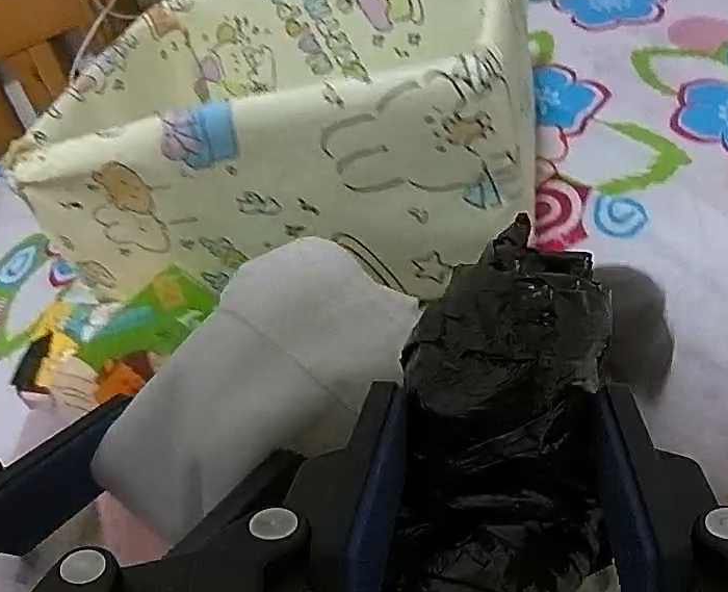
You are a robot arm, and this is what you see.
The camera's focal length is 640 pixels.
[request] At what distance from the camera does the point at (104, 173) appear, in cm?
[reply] 21.2cm.
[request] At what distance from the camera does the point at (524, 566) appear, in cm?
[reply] 9.6cm.
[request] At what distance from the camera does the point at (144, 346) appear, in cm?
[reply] 22.0cm.
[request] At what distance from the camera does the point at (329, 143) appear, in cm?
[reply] 19.1cm.
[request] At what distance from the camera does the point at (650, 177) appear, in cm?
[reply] 25.6cm.
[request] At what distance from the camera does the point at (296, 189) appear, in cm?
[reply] 20.7cm.
